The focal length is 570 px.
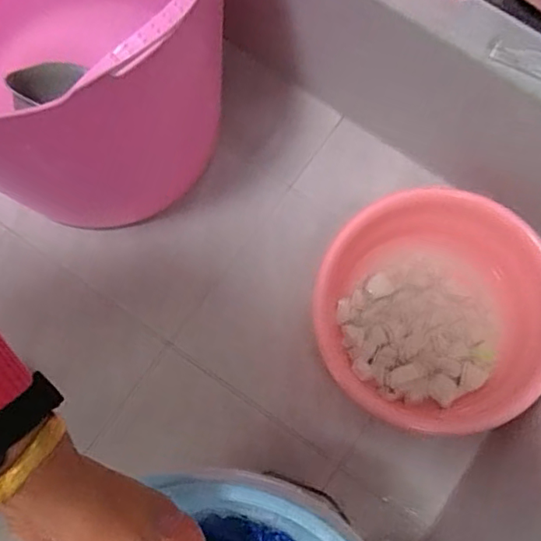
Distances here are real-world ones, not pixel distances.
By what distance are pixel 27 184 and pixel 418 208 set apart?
1.980ft

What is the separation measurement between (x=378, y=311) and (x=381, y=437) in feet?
0.58

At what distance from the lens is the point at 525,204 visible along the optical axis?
2.837 feet

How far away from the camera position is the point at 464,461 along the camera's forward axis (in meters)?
0.73

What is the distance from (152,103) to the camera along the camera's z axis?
0.90m

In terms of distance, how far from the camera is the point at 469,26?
716 millimetres

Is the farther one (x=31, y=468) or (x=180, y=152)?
(x=180, y=152)

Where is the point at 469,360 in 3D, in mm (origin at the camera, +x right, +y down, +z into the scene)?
(287, 131, 796)

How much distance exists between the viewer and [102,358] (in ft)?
2.70

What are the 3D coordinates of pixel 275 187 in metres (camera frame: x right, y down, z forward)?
(0.008, -0.125, 0.902)

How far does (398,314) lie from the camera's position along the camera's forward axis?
0.81 m

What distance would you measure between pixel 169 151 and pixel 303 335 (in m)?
0.37

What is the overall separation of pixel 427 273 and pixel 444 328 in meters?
0.08

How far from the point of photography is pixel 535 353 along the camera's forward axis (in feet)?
2.46

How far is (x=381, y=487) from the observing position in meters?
0.76

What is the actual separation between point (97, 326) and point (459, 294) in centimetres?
52.9

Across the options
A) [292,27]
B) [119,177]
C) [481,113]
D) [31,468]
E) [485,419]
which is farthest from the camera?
[119,177]

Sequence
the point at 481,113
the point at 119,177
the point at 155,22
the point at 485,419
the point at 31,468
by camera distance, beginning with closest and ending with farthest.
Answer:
the point at 31,468 < the point at 155,22 < the point at 485,419 < the point at 481,113 < the point at 119,177

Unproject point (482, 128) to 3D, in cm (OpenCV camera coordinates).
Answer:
(29.0, -19.0, 79.5)

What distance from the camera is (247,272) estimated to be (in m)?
0.85

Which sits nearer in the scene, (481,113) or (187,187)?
(481,113)

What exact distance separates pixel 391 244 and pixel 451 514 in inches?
15.23

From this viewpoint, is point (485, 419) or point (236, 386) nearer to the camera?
point (485, 419)
